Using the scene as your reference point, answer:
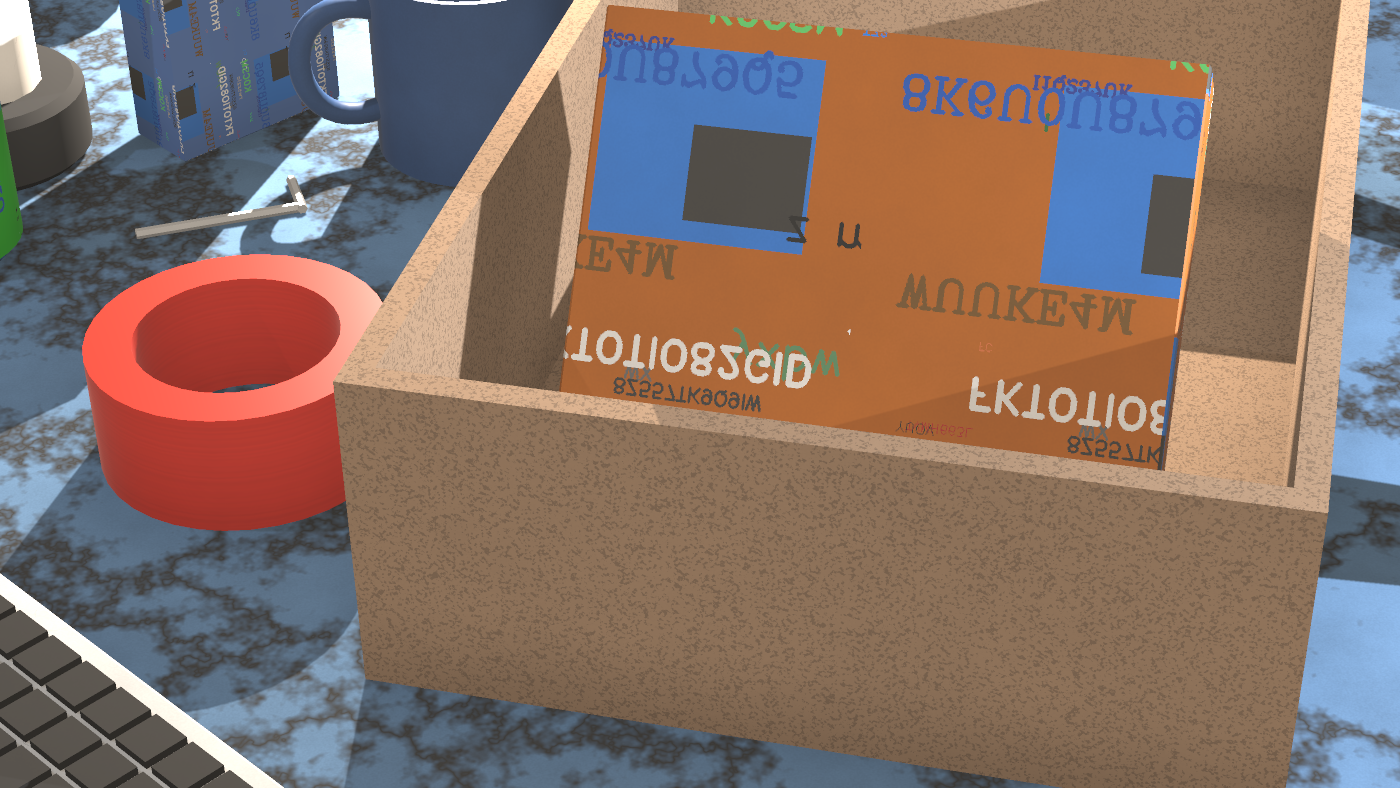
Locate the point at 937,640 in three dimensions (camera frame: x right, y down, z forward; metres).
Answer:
(0.073, 0.076, 0.814)

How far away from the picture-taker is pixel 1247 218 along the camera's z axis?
111.4cm

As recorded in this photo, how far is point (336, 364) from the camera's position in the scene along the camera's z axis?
95.0 centimetres

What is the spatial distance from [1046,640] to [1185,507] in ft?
0.221

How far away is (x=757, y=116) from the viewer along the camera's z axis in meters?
0.884

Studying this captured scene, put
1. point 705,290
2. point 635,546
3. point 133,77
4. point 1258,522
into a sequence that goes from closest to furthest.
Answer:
point 1258,522
point 635,546
point 705,290
point 133,77

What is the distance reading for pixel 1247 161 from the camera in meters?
1.133

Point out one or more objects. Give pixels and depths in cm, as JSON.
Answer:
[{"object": "mug", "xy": [431, 73], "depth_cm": 112.0}]

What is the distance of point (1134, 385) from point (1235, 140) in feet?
0.994

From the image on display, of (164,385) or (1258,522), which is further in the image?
(164,385)

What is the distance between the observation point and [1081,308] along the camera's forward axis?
2.827ft

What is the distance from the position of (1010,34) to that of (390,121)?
27.0cm

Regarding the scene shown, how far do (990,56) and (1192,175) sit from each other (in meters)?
0.076

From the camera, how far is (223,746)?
83.5 cm

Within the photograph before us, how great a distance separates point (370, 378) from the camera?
0.815 metres

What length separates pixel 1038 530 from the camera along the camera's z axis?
781 millimetres

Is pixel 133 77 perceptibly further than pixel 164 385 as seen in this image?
Yes

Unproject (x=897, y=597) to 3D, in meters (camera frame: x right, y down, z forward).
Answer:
(0.060, 0.062, 0.808)
